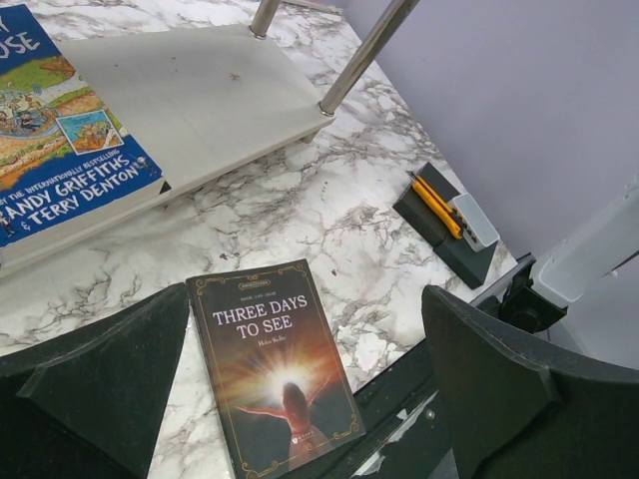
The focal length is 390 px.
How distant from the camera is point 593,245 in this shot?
44.1 cm

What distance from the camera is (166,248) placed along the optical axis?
0.421 m

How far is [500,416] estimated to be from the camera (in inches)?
3.34

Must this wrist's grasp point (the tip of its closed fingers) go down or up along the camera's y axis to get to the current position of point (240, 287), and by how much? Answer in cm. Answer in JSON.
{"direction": "down", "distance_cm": 2.9}

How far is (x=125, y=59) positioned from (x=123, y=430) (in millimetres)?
453

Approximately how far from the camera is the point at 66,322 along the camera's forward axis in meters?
0.339

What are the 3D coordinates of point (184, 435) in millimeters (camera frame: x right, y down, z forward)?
(-123, 170, 345)

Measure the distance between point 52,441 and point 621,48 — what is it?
85.6 cm

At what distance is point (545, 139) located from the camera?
74.6cm

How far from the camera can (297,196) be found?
563mm

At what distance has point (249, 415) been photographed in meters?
0.374

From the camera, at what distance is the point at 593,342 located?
774 millimetres

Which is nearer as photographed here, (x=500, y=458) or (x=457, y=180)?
(x=500, y=458)

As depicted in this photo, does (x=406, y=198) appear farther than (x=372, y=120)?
No

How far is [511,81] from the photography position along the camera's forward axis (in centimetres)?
75.8

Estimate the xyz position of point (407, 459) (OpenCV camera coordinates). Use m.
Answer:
(0.098, 0.248, 0.447)

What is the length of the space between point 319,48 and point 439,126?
31.5 cm

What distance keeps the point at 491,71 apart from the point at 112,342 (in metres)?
0.870

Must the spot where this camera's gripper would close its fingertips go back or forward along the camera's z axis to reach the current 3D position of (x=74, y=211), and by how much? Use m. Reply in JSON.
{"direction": "forward", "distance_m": 0.139}

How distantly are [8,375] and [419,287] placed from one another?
0.580 meters

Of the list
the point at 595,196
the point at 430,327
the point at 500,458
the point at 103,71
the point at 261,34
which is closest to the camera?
the point at 500,458

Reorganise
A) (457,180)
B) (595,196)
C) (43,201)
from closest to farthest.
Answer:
(43,201) < (595,196) < (457,180)

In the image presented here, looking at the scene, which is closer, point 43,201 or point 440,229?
point 43,201

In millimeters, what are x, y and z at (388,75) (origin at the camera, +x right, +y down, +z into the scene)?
(159, -407, 938)

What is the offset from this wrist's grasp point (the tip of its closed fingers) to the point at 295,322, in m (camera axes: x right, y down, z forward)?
(-0.025, 0.070, 0.297)

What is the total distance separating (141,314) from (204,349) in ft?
0.965

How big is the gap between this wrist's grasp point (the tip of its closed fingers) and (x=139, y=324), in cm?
6.1
